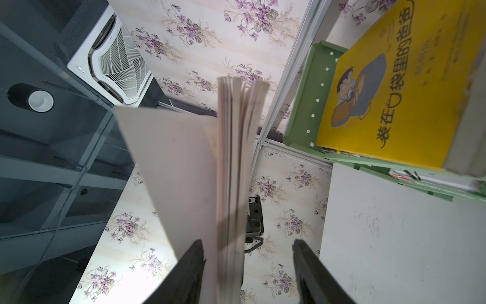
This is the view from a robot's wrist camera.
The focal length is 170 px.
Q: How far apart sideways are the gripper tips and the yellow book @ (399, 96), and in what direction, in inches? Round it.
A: 5 inches to the right.
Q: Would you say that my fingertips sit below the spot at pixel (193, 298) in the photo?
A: No.
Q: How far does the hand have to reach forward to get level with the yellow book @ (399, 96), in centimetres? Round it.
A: 9 centimetres.
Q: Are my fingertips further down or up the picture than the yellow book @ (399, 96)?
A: Down.
